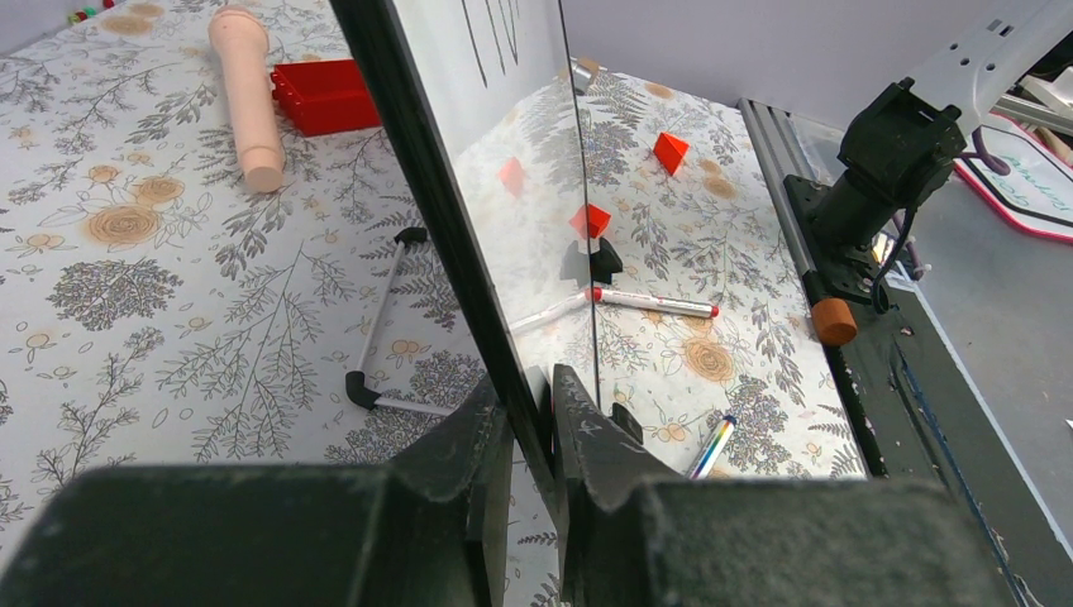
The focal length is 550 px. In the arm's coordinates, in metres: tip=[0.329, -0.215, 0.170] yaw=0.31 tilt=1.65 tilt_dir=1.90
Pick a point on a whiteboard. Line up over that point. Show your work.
Whiteboard: pixel (500, 139)
Spot straight below the gripper: (531, 377)
Error right in the image ~ -0.020 m
Error up in the image ~ 0.010 m
Image right, in the arm's axes = (cos(yaw), sin(yaw)) = (cos(0.31), sin(0.31)) = (0.952, 0.305)
Image up, in the arm's axes = (-sin(yaw), cos(yaw)) = (-0.305, 0.952)
Move = error right * image right + error up * image up = -0.020 * (0.952, 0.305) + 0.010 * (-0.305, 0.952) = (-0.022, 0.003) m
Goal = tip + move = (0.329, -0.215) + (-0.022, 0.003) = (0.307, -0.212) m
Distance to move = sqrt((-0.022)**2 + 0.003**2) = 0.022 m
Already lined up (within 0.02 m)? 0.022 >= 0.02, so no
